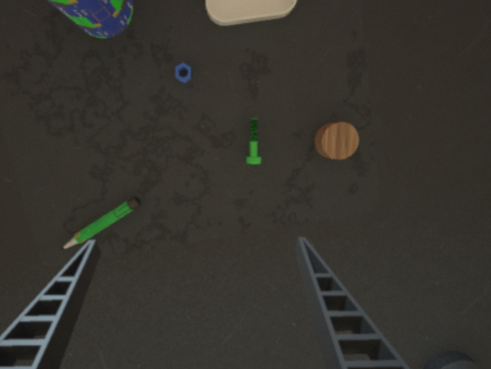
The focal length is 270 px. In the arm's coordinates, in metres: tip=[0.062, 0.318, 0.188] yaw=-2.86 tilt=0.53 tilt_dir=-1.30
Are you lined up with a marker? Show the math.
Marker: pixel (103, 222)
Spot straight below the gripper: (207, 180)
Error right in the image ~ -0.136 m
Error up in the image ~ -0.051 m
Image right, in the arm's axes = (cos(yaw), sin(yaw)) = (cos(-2.86), sin(-2.86)) = (-0.961, -0.278)
Image up, in the arm's axes = (-sin(yaw), cos(yaw)) = (0.278, -0.961)
Move = error right * image right + error up * image up = -0.136 * (-0.961, -0.278) + (-0.051) * (0.278, -0.961) = (0.117, 0.087) m
New position = tip + move = (0.062, 0.318) + (0.117, 0.087) = (0.179, 0.405) m
Distance to move = sqrt(0.117**2 + 0.087**2) = 0.146 m
Lined up (within 0.02 m)? 0.146 >= 0.02, so no
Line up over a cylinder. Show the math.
Cylinder: pixel (336, 140)
Spot straight below the gripper: (207, 180)
Error right in the image ~ 0.160 m
Error up in the image ~ 0.052 m
Image right, in the arm's axes = (cos(yaw), sin(yaw)) = (cos(-2.86), sin(-2.86)) = (-0.961, -0.278)
Image up, in the arm's axes = (-sin(yaw), cos(yaw)) = (0.278, -0.961)
Move = error right * image right + error up * image up = 0.160 * (-0.961, -0.278) + 0.052 * (0.278, -0.961) = (-0.139, -0.094) m
New position = tip + move = (0.062, 0.318) + (-0.139, -0.094) = (-0.077, 0.224) m
Distance to move = sqrt((-0.139)**2 + (-0.094)**2) = 0.168 m
Lined up already (within 0.02 m)? 0.168 >= 0.02, so no
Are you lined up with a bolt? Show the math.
Bolt: pixel (253, 144)
Spot straight below the gripper: (207, 180)
Error right in the image ~ 0.059 m
Error up in the image ~ 0.047 m
Image right, in the arm's axes = (cos(yaw), sin(yaw)) = (cos(-2.86), sin(-2.86)) = (-0.961, -0.278)
Image up, in the arm's axes = (-sin(yaw), cos(yaw)) = (0.278, -0.961)
Move = error right * image right + error up * image up = 0.059 * (-0.961, -0.278) + 0.047 * (0.278, -0.961) = (-0.044, -0.062) m
New position = tip + move = (0.062, 0.318) + (-0.044, -0.062) = (0.018, 0.256) m
Distance to move = sqrt((-0.044)**2 + (-0.062)**2) = 0.076 m
Lined up (within 0.02 m)? 0.076 >= 0.02, so no
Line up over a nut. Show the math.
Nut: pixel (179, 69)
Spot straight below the gripper: (207, 180)
Error right in the image ~ -0.033 m
Error up in the image ~ 0.141 m
Image right, in the arm's axes = (cos(yaw), sin(yaw)) = (cos(-2.86), sin(-2.86)) = (-0.961, -0.278)
Image up, in the arm's axes = (-sin(yaw), cos(yaw)) = (0.278, -0.961)
Move = error right * image right + error up * image up = -0.033 * (-0.961, -0.278) + 0.141 * (0.278, -0.961) = (0.071, -0.126) m
New position = tip + move = (0.062, 0.318) + (0.071, -0.126) = (0.133, 0.192) m
Distance to move = sqrt(0.071**2 + (-0.126)**2) = 0.145 m
Lined up already (within 0.02 m)? 0.145 >= 0.02, so no
